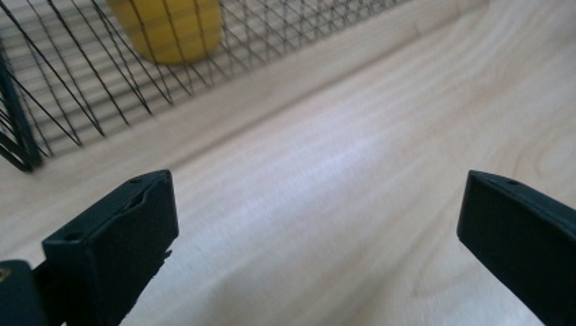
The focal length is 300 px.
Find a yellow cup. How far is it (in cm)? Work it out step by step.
Pixel: (170, 26)
Endpoints: (127, 32), (220, 32)
Size in the image = 220 − 127 = 93 px
Physical size ≈ 5.5 cm
Depth = focal length × physical size / size in the image = 300 × 5.5 / 93 = 17.7 cm
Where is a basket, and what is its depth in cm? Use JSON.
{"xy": [68, 87], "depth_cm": 17.7}
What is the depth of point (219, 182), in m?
0.145
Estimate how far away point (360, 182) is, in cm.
14.6
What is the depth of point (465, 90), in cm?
18.6
